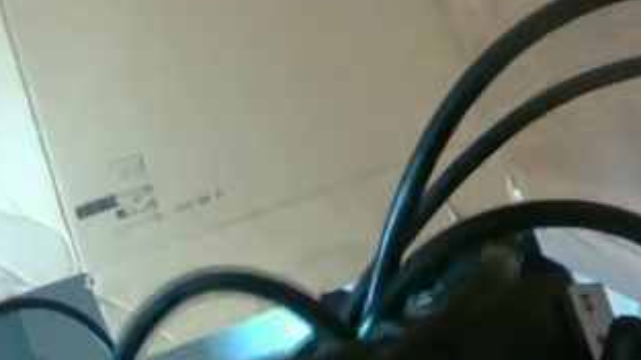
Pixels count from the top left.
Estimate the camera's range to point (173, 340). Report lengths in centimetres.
106.6
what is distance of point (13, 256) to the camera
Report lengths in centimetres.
105.7
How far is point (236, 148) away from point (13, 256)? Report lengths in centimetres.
39.9
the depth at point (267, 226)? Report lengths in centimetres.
106.4
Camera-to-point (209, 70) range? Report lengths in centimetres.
104.3
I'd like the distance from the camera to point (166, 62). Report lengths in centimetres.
104.1
